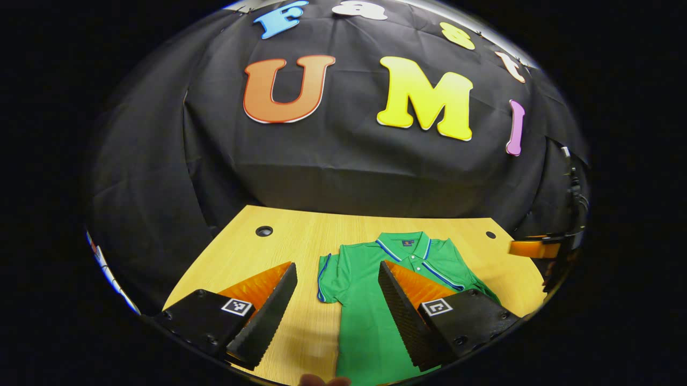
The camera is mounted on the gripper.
Operator: How much farther from the camera is point (448,217) than point (411,147) (centimetres)? Answer in a sentence.
Robot: Point (448,217) is farther from the camera than point (411,147) by 12.3 cm.
Operator: Say the depth of point (387,195). Give it in centimetres. Tell me briefly.
Robot: The range from the camera to point (387,195) is 53.9 cm.
Operator: Depth to point (247,86), please. Give it in centimetres. Tell me briefly.
Robot: The depth at point (247,86) is 38.2 cm.
Operator: Determine whether point (336,93) is positioned at a distance of less than 20 cm from the camera.
Robot: Nope.
Operator: Could you estimate how far point (257,113) is from the camera (centimetres)? Tell me briefly.
Robot: Along the camera's viewing axis, point (257,113) is 42.6 cm out.
Operator: distance from camera to point (311,90) (centimetres)? Answer in a sentence.
Robot: Seen from the camera, point (311,90) lies at a depth of 40.3 cm.
